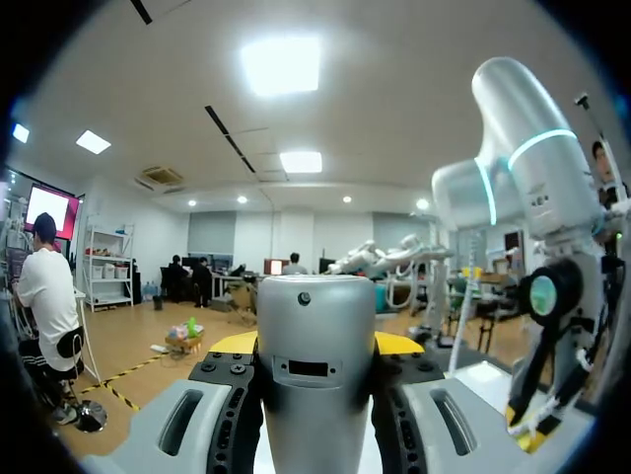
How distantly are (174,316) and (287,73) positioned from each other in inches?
156.34

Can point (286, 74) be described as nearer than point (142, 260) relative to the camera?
Yes

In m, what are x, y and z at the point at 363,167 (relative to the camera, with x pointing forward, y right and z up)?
(3.183, 0.690, 1.247)

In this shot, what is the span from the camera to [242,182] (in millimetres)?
3715

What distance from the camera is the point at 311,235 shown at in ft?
16.11

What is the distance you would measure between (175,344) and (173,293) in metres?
3.25

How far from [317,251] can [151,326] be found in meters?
3.82

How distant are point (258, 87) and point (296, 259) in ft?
10.33

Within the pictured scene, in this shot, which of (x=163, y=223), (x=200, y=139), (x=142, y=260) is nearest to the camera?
(x=200, y=139)

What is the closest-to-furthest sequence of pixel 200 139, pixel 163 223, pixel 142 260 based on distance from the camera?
pixel 200 139, pixel 142 260, pixel 163 223

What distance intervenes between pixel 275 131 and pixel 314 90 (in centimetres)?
83.4

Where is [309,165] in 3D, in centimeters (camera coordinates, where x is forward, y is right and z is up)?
(314.3, -18.4, 124.9)

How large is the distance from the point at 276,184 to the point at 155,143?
233.5cm

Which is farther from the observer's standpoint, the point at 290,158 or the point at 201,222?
the point at 201,222

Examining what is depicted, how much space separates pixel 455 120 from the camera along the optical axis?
67.17 inches

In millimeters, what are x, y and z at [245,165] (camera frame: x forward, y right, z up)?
(3056, -1224, 1276)

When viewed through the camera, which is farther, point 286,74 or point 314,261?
point 314,261

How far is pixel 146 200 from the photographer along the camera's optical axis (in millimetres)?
3577

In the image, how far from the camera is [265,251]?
4.89 meters

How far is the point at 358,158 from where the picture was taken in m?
2.93

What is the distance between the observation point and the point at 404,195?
409.2cm

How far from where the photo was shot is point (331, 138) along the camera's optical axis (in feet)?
8.01

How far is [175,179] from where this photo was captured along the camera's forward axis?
318.9 centimetres
